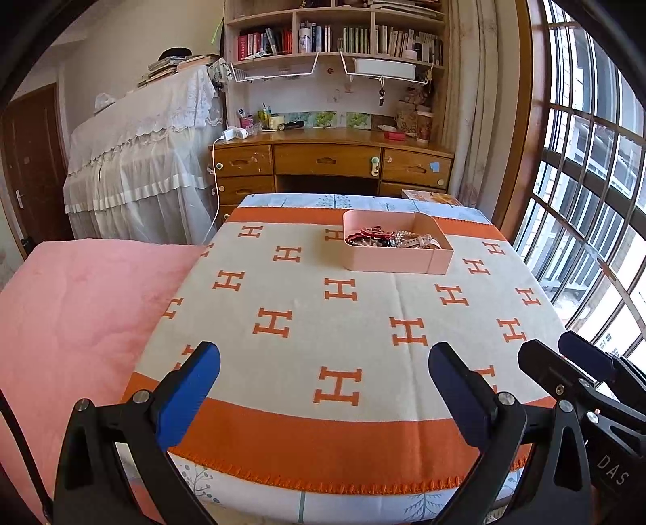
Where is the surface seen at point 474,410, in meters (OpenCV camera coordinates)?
(0.053, 0.047, 0.065)

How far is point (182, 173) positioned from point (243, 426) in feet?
4.071

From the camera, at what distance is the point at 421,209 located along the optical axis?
0.579 meters

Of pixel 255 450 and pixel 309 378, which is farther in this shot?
pixel 309 378

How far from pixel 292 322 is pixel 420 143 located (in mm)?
1149

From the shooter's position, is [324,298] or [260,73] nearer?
[324,298]

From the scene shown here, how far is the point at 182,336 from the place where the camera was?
28.9 cm

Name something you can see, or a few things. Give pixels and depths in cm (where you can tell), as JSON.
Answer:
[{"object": "pink tray", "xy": [388, 263], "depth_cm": 37.8}, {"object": "barred window", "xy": [586, 202]}, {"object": "pink quilt", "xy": [80, 303]}, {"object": "lace-covered piano", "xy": [141, 170]}, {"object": "wooden desk", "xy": [327, 160], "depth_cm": 104.4}]

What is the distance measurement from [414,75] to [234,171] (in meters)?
1.041

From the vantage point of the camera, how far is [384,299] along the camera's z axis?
34.3 cm

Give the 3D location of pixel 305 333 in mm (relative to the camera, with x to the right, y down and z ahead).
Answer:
(-19, 73, 300)

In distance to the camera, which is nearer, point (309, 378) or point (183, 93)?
point (309, 378)

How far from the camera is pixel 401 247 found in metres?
0.376

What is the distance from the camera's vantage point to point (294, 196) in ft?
2.067

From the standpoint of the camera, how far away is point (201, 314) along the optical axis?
32.1 cm

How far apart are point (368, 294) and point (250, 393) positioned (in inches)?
8.22

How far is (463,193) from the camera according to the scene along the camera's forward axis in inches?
39.98

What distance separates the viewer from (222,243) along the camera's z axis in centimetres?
45.5
